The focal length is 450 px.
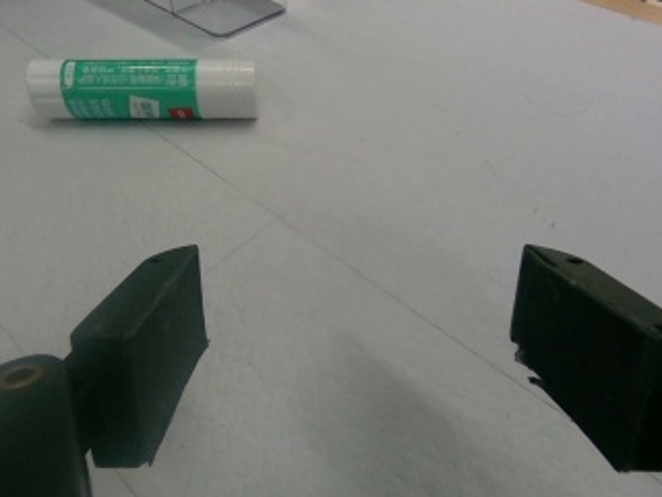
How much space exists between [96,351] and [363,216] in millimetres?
126

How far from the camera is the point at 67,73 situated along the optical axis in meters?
0.18

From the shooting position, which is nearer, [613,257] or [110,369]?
[110,369]

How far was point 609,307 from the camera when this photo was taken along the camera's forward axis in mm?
73

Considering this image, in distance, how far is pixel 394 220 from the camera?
0.580 ft

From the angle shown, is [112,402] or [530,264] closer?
[112,402]

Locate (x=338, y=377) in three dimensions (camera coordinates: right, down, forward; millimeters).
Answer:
(2, 39, 135)

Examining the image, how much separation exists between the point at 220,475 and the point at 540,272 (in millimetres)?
92

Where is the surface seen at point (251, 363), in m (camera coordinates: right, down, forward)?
(-0.024, 0.035, 0.135)

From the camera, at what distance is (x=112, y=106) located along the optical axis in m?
0.19

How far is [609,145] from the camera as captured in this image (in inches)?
8.58

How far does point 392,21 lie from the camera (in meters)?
0.28

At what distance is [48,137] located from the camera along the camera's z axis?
194 mm

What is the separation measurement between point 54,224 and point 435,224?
0.472ft

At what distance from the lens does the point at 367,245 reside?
0.551 ft

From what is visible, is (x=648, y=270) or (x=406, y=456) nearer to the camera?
(x=406, y=456)

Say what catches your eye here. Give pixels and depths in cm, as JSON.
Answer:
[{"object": "glue stick", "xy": [141, 88], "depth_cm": 18.8}]

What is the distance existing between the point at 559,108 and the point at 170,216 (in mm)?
199
